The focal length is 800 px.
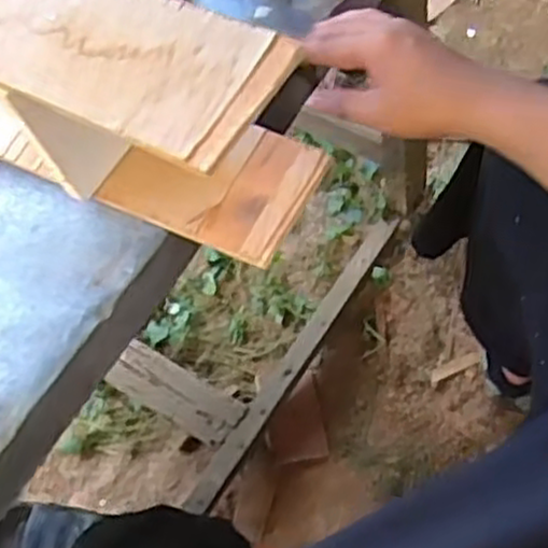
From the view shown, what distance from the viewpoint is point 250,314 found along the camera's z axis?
3.855 ft

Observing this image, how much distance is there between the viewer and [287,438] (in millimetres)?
1089

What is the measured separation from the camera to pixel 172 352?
1.160 metres

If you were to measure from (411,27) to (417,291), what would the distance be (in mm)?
663

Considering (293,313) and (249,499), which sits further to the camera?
(293,313)

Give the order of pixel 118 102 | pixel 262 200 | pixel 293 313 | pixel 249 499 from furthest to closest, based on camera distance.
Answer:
pixel 293 313 → pixel 249 499 → pixel 262 200 → pixel 118 102

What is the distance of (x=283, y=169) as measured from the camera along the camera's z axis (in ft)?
2.017

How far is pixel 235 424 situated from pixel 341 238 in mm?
320

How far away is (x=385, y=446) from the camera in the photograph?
3.606 ft

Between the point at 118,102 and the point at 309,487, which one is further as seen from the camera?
the point at 309,487

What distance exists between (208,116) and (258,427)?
64.0 centimetres

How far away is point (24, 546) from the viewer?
91.8 centimetres

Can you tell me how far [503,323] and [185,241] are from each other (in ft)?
1.360

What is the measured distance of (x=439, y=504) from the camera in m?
0.483

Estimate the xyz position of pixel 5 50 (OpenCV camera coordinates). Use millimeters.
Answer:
(-171, -144, 513)

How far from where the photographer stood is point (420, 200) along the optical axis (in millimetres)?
1186

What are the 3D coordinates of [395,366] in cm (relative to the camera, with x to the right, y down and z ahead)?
(17.5, 12.9, 114.3)

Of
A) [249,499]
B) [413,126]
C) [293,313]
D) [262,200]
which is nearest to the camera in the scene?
[413,126]

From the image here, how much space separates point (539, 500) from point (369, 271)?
0.695 meters

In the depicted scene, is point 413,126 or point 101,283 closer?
point 413,126

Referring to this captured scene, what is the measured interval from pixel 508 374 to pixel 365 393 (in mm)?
211

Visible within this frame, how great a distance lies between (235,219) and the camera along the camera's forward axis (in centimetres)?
61.0

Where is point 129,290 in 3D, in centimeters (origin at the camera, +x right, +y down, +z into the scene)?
(-10.5, 1.0, 60.9)
